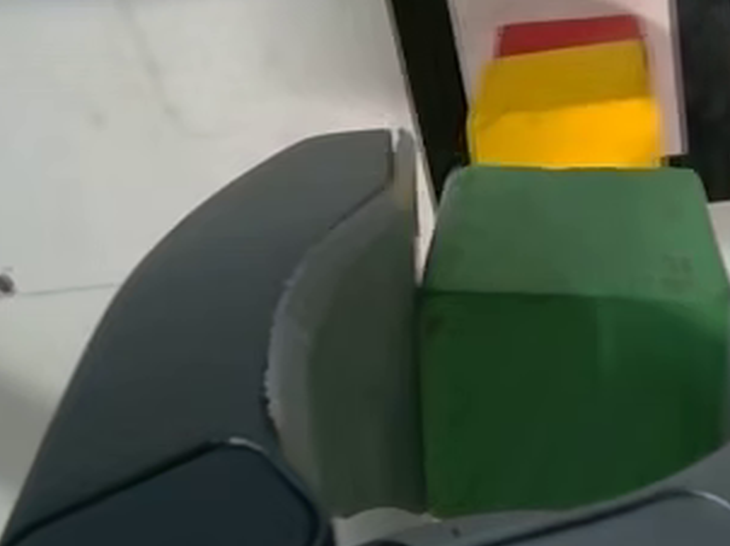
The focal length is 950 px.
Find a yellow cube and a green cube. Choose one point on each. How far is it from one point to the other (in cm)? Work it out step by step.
Yellow cube: pixel (564, 107), depth ~ 21.5 cm
Green cube: pixel (576, 397), depth ~ 11.3 cm
Difference across the image ~ 5.0 cm
Depth difference = 21.5 - 11.3 = 10.2 cm
Distance = sqrt(difference across the image**2 + depth difference**2) = sqrt(5.0**2 + 10.2**2) = 11.4 cm
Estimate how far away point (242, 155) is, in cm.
30.8
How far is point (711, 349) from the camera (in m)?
0.108
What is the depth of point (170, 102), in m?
0.302
